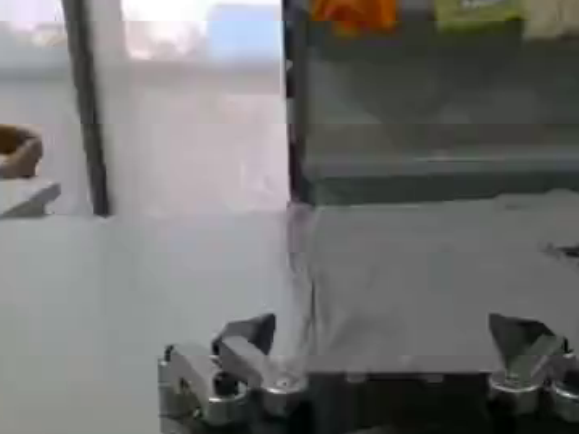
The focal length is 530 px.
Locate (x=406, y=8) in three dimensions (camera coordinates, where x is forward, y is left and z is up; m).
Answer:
(1.105, -0.252, 0.449)

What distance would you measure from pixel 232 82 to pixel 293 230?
1.230m

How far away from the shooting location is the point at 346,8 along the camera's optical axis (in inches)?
42.43

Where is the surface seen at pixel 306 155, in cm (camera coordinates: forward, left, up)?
(127.0, -4.4, 14.8)

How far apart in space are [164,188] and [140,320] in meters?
1.482

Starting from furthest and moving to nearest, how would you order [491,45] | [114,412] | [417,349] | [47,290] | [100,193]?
[100,193]
[491,45]
[47,290]
[417,349]
[114,412]

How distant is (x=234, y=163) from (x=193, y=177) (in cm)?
14.8

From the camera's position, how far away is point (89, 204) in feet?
6.285

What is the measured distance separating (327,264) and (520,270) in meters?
0.179

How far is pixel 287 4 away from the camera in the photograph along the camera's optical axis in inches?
59.68

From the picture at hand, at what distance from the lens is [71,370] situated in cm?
37.4

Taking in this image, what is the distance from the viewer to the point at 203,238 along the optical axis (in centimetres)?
59.6

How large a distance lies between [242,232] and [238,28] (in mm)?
1239

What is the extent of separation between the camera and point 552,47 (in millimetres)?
1435

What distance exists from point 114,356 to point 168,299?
8.1 centimetres

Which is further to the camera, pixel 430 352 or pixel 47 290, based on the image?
pixel 47 290

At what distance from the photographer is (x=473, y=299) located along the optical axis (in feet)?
1.394

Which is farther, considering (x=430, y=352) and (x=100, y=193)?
(x=100, y=193)

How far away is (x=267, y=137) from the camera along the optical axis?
5.810 feet

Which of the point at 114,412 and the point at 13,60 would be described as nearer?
the point at 114,412

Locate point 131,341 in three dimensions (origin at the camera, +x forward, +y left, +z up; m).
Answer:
(0.403, 0.113, -0.090)

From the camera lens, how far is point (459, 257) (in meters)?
0.503

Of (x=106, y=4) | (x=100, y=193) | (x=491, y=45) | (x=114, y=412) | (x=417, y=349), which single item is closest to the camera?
(x=114, y=412)
